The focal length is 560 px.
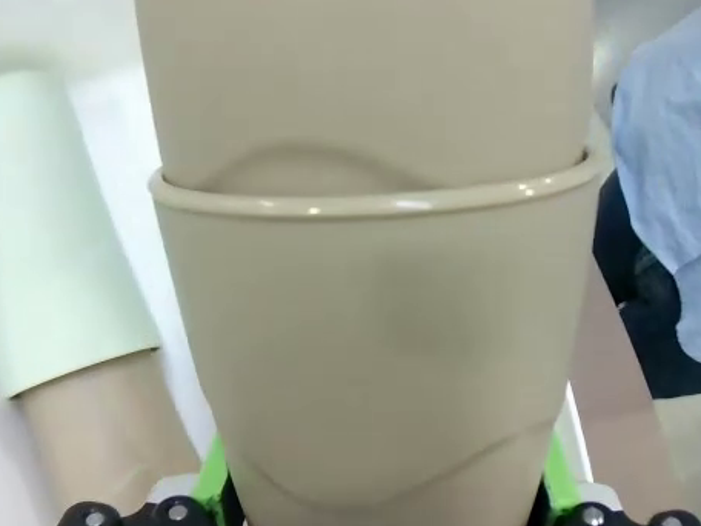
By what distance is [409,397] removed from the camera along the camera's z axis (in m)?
0.070

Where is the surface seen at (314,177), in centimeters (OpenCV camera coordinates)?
(-0.4, -0.9, 6.0)

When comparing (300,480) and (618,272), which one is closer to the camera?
(300,480)

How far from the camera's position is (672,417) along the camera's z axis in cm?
143.4

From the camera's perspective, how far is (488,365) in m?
0.070

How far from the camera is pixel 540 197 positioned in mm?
62

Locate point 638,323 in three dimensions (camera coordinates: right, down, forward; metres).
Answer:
(0.368, 0.078, 0.639)

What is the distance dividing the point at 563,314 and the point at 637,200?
0.546m

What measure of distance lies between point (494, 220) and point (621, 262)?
27.21 inches

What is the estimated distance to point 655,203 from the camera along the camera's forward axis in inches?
20.25

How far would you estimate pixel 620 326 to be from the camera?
499mm

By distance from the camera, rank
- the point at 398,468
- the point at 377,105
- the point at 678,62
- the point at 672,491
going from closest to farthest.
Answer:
the point at 377,105
the point at 398,468
the point at 672,491
the point at 678,62

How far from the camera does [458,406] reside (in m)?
0.072

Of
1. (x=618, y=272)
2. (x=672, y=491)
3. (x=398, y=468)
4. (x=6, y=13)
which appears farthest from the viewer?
(x=618, y=272)

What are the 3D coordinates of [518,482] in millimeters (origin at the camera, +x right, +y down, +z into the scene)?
(29, 38, 87)

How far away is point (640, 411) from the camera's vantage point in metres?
0.465

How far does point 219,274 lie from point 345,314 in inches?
0.67

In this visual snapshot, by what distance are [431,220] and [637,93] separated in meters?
0.592

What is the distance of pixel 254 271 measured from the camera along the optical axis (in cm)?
6.6

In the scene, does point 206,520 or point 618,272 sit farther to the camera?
point 618,272

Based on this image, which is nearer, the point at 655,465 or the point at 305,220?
the point at 305,220

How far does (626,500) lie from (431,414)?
468mm

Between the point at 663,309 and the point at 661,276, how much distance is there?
0.138ft
